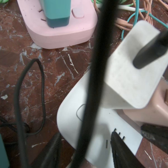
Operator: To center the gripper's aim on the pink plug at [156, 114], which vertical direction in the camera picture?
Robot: up
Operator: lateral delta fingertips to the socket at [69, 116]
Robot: 1.7 centimeters left
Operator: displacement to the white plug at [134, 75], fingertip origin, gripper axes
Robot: 2.9 centimeters right, then 6.7 centimeters up, then 1.0 centimeters back
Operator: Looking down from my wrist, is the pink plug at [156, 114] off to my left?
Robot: no
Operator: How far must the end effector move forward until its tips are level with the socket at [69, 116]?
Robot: roughly 1.0 centimeters
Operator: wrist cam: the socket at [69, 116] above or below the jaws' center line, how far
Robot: 1.7 centimeters up
